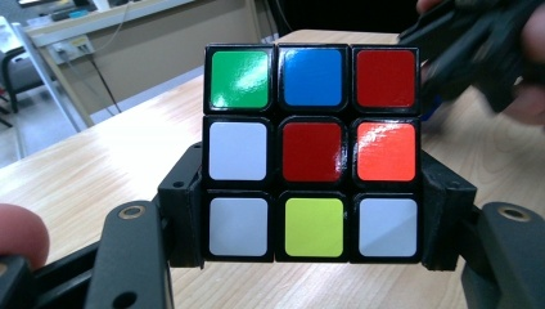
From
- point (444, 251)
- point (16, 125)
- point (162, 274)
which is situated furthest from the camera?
point (16, 125)

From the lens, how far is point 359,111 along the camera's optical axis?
0.08 m

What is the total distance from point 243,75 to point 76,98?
1571 millimetres

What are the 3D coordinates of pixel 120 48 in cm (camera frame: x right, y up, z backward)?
(-74.5, 52.1, -135.8)

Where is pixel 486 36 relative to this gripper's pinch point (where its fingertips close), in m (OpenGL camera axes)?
(0.100, 0.062, -0.030)

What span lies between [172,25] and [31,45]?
0.64 metres

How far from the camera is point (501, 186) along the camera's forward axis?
0.658 ft

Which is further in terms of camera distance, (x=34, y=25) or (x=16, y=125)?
(x=16, y=125)

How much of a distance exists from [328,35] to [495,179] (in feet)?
1.51

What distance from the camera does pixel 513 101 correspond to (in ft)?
0.54

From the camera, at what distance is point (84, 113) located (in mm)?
1371

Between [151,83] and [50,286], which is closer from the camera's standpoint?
[50,286]

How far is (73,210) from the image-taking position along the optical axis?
0.27 metres

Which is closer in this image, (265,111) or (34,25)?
(265,111)

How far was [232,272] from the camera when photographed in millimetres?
188

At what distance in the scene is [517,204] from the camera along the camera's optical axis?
18.7 cm

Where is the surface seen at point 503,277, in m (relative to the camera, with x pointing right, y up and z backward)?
(0.044, -0.023, -0.053)

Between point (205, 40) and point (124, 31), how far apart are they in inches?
16.98

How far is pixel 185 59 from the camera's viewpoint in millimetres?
1580

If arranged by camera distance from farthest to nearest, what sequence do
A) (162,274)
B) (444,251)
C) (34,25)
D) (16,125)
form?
(16,125)
(34,25)
(444,251)
(162,274)

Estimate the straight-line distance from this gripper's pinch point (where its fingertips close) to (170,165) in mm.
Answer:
227

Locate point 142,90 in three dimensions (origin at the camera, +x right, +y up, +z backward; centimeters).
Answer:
(-69.9, 34.2, -149.1)

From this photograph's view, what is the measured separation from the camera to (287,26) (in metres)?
1.42

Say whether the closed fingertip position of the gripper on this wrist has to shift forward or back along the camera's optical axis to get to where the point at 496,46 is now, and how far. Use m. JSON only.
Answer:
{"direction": "forward", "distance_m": 0.027}

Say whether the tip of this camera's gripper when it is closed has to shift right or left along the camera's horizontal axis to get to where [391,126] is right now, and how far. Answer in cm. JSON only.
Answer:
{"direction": "right", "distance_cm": 2.4}

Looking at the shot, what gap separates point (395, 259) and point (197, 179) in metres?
0.06

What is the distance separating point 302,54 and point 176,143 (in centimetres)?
29.0
